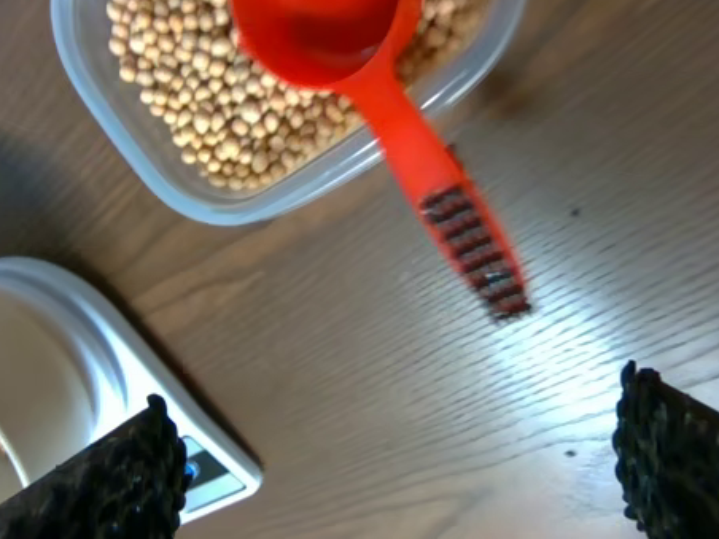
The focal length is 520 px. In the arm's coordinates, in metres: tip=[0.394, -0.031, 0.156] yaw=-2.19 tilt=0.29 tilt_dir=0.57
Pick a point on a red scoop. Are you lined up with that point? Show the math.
Red scoop: pixel (325, 16)
Spot straight below the gripper: (450, 275)
Gap right in the picture ≈ -0.051 m
Gap up in the picture ≈ 0.084 m
Picture right, in the arm's axes = (cos(yaw), sin(yaw)) = (cos(-2.19), sin(-2.19)) = (-0.580, -0.814)
Picture up, in the arm's axes = (-sin(yaw), cos(yaw)) = (0.814, -0.580)
Move = gap right · picture right + gap up · picture up = -0.051 · (-0.580, -0.814) + 0.084 · (0.814, -0.580) = (0.098, -0.007) m
Target = tip + move = (0.394, -0.031) + (0.098, -0.007) = (0.492, -0.038) m
Length of the move = √(0.098² + (-0.007)²) = 0.098 m
Lined up (within 0.02 m)? 0.098 ≥ 0.02, so no
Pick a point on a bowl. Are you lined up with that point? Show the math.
Bowl: pixel (215, 205)
Spot straight below the gripper: (450, 275)
Gap right in the picture ≈ -0.092 m
Gap up in the picture ≈ 0.015 m
Picture right, in the arm's axes = (cos(yaw), sin(yaw)) = (cos(-2.19), sin(-2.19)) = (-0.580, -0.814)
Picture up, in the arm's axes = (-sin(yaw), cos(yaw)) = (0.814, -0.580)
Move = gap right · picture right + gap up · picture up = -0.092 · (-0.580, -0.814) + 0.015 · (0.814, -0.580) = (0.066, 0.066) m
Target = tip + move = (0.394, -0.031) + (0.066, 0.066) = (0.460, 0.035) m
Length of the move = √(0.066² + 0.066²) = 0.093 m
Lined up (within 0.02 m)? 0.093 ≥ 0.02, so no
